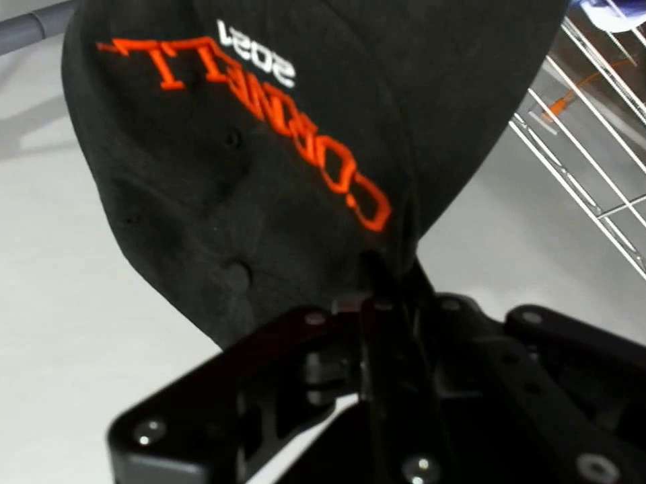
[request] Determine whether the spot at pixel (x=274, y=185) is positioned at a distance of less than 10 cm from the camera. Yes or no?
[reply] No.
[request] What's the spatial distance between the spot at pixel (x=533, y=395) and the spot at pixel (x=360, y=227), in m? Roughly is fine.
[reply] Looks like 0.09 m.
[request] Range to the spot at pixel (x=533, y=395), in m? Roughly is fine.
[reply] About 0.09 m.
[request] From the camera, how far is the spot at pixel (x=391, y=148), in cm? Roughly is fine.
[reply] I'd estimate 15 cm.
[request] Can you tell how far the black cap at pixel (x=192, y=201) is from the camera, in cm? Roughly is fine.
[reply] Roughly 19 cm from the viewpoint.
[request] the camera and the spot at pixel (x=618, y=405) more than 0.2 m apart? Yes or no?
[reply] No.
